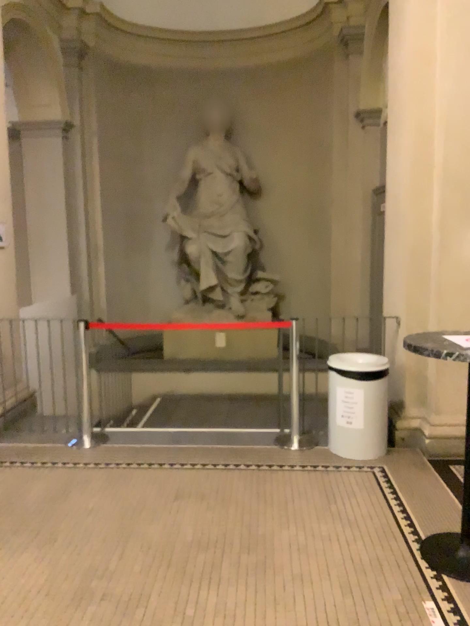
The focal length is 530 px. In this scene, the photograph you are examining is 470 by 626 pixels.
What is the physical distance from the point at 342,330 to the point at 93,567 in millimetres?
2662

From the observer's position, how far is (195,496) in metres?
3.33

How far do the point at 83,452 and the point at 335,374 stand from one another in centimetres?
201

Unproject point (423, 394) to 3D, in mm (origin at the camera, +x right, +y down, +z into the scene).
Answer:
(1476, 683, 4102)

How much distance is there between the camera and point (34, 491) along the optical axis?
341cm

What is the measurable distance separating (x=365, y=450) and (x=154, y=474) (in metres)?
1.53

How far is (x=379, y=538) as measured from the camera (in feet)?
9.30

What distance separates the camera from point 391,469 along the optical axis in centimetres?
369

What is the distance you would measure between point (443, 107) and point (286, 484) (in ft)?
9.29

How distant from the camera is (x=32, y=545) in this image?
2.80 meters

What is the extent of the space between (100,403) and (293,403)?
73.8 inches

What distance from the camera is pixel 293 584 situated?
246 centimetres

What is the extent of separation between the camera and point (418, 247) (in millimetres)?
4039

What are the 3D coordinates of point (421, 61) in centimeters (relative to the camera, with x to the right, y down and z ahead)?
(138, -180, 388)

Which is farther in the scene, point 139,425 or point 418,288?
point 139,425

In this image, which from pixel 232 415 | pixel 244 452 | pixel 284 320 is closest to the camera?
pixel 244 452

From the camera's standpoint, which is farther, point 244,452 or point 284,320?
point 284,320

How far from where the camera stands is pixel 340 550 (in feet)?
8.96

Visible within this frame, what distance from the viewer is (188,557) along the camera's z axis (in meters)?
2.68

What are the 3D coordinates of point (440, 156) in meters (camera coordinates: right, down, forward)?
(1.48, -1.08, 3.78)

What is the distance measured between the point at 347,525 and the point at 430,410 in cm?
144

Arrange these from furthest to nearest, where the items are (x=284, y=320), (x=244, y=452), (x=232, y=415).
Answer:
(x=232, y=415), (x=284, y=320), (x=244, y=452)
